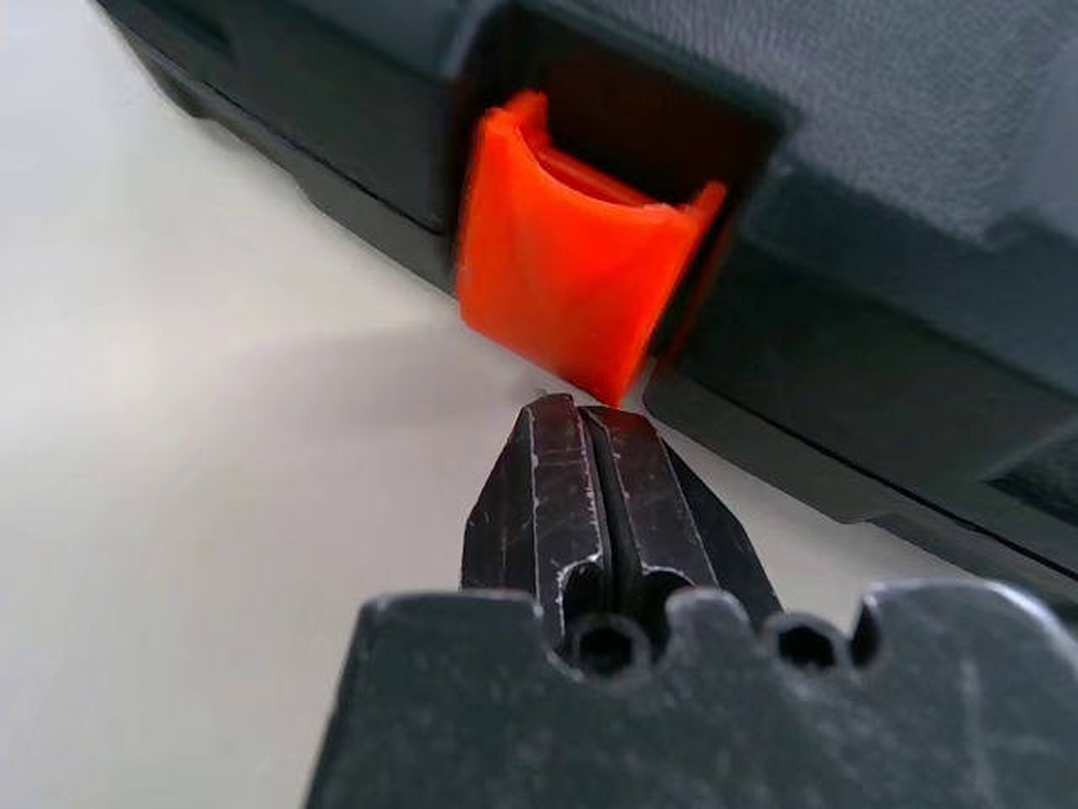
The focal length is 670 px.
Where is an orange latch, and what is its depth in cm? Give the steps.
Position in the image: (570, 265)
Opposite edges: (467, 195), (669, 296)
Apparent size = √((669 - 467)² + (296 - 195)²) = 226 px
Physical size ≈ 2.7 cm
Distance from the camera = focal length × physical size / apparent size = 670 × 2.7 / 226 = 8.0 cm
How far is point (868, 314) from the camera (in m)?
0.062
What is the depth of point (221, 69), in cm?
9.2
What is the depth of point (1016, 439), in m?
0.064
